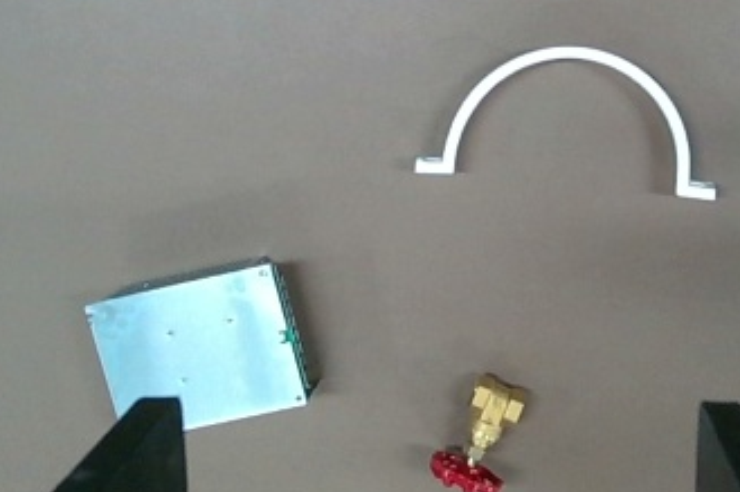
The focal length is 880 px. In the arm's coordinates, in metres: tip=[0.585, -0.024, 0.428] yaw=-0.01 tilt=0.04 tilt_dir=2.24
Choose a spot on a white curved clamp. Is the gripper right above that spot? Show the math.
White curved clamp: at (435, 165)
Spot straight below the gripper: (497, 173)
Offset right in the image ≈ -0.040 m
Offset up in the image ≈ 0.010 m
Image right, in the arm's axes = (cos(yaw), sin(yaw)) = (cos(-0.01), sin(-0.01)) = (1.000, -0.010)
Image up, in the arm's axes = (-sin(yaw), cos(yaw)) = (0.010, 1.000)
Move = offset right * image right + offset up * image up = -0.040 * (1.000, -0.010) + 0.010 * (0.010, 1.000) = (-0.040, 0.010) m
New position = tip + move = (0.585, -0.024) + (-0.040, 0.010) = (0.545, -0.014) m
Length of the move = sqrt((-0.040)^2 + 0.010^2) = 0.041 m
Lined up (within 0.02 m)? 0.041 >= 0.02, so no
